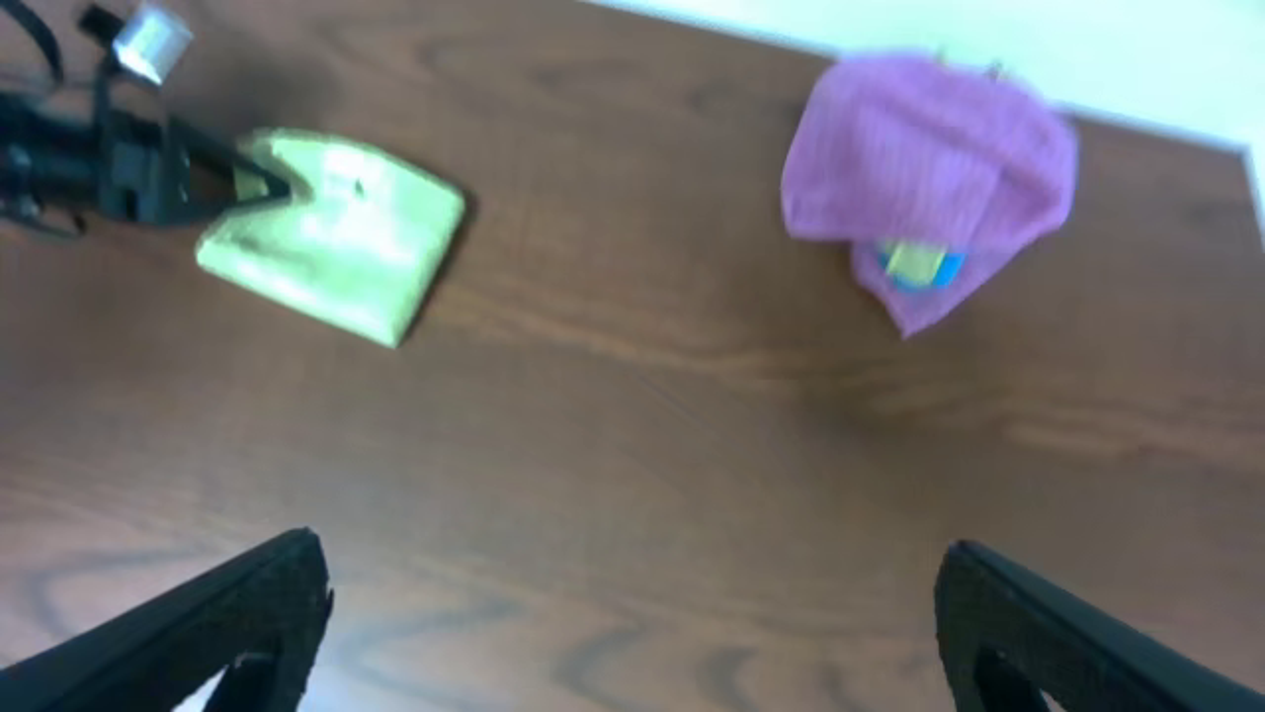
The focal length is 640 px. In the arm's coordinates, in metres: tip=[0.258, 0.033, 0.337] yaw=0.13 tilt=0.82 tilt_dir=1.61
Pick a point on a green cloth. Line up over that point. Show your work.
Green cloth: at (340, 250)
Going straight down, the gripper lands at: (574, 609)
Error right in the picture ≈ -0.179 m
Error up in the picture ≈ 0.238 m
Picture right, in the arm's axes = (cos(yaw), sin(yaw)) = (cos(0.13), sin(0.13)) = (0.992, 0.130)
Picture up, in the arm's axes = (-sin(yaw), cos(yaw)) = (-0.130, 0.992)
Move = error right * picture right + error up * picture up = -0.179 * (0.992, 0.130) + 0.238 * (-0.130, 0.992) = (-0.209, 0.213) m
New position = tip + move = (0.258, 0.033) + (-0.209, 0.213) = (0.049, 0.246) m
Length of the move = sqrt((-0.209)^2 + 0.213^2) = 0.298 m
Lined up before the move (within 0.02 m)? 0.298 >= 0.02, so no
